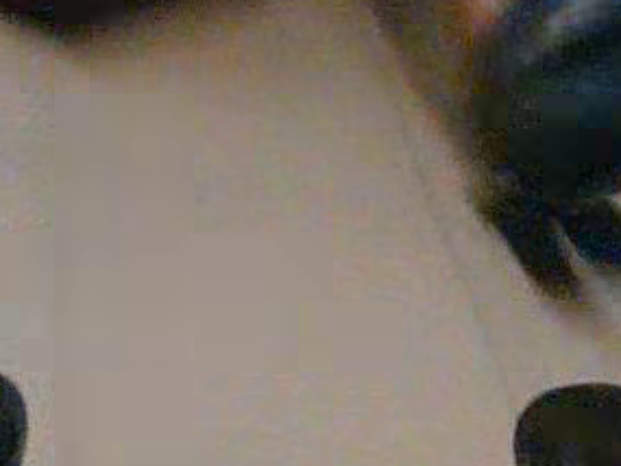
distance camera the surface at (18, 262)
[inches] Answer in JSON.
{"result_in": 33.5}
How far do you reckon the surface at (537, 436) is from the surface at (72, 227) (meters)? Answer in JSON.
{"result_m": 0.846}
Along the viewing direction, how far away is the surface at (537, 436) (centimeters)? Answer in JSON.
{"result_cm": 10.3}
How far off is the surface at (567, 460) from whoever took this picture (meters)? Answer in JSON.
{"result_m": 0.096}
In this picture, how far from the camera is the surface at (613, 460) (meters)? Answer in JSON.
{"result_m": 0.088}
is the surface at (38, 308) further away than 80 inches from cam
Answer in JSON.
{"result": false}
